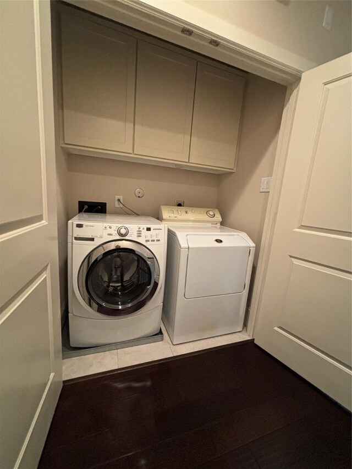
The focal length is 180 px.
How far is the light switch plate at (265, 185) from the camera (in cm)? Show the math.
Edge pixels: (266, 177), (264, 192)
Physical size ≈ 13.3 cm
Size in pixels = √((266 − 264)² + (192 − 177)²) = 15 px
Distance = focal length × physical size / size in pixels = 180 × 13.3 / 15 = 159.6 cm
